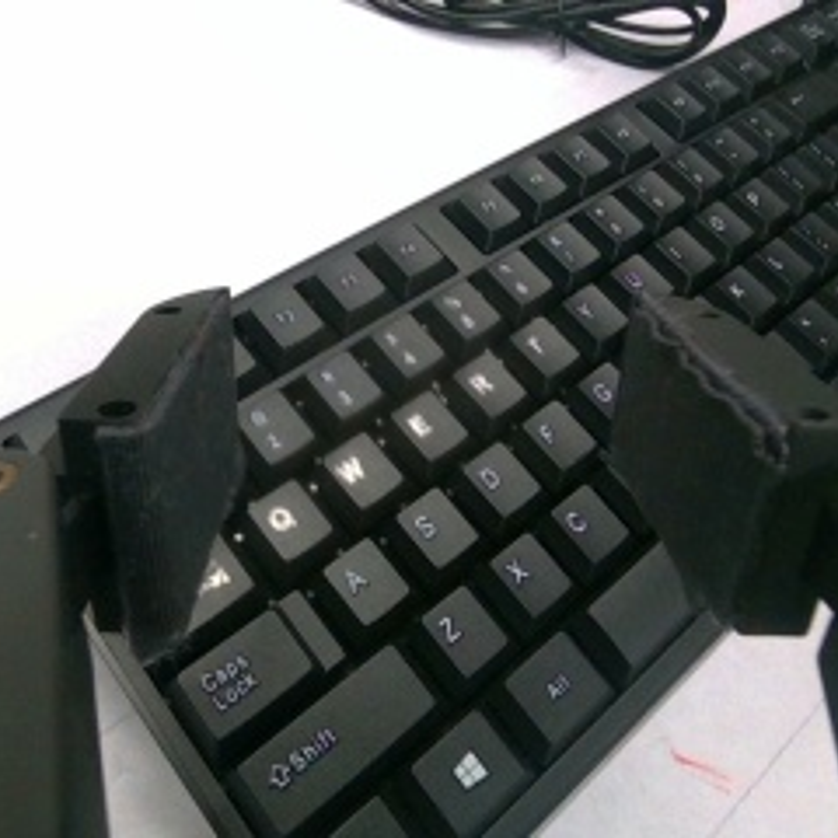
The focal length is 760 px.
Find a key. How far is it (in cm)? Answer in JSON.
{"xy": [343, 738], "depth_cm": 13.6}
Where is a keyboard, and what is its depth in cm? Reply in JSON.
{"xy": [445, 630], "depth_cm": 14.7}
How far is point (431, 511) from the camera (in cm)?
15.8
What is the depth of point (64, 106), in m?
0.229
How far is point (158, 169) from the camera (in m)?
0.221
